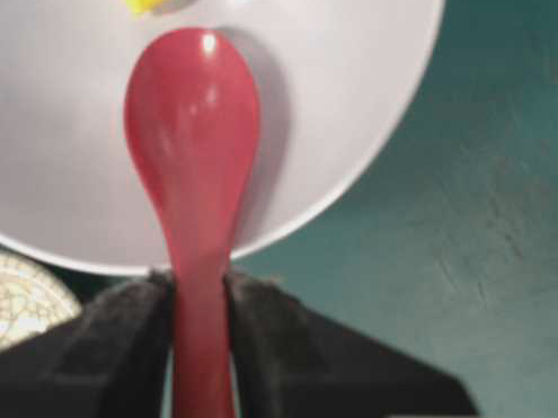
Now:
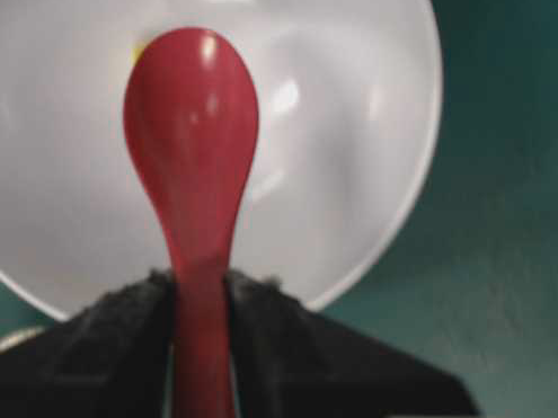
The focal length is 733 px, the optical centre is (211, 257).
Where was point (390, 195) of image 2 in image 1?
[385, 91]
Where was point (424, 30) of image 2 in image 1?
out of view
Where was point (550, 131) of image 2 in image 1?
out of view
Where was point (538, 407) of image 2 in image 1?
[536, 342]
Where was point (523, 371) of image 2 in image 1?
[523, 303]
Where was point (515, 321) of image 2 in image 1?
[517, 248]
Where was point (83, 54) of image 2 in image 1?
out of view
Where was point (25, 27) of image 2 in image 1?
out of view
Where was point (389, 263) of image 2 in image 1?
[379, 180]
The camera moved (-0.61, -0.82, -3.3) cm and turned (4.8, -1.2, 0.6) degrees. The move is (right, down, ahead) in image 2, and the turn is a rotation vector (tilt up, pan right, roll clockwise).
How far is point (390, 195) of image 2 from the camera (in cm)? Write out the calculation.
In image 1: (385, 91)
Lens distortion: small
Corrected for the turn = (385, 91) rotated by (-4.8, 1.2, -0.6) degrees = (397, 152)
Parallax in y = 152 - 195 = -43 px
Pixels from centre = 152 - 257 = -105 px
Depth = (focal length · move down - pixels from centre · move ahead) / parallax = (733 · (-0.82) - (-105) · (-3.3)) / (-43) = (-601.06 - 346.5) / (-43) = -947.56 / (-43) = 22.0 cm
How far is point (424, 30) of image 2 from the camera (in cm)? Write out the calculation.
In image 1: out of view, so can't triangulate
Estimated depth ≈ 21.4 cm
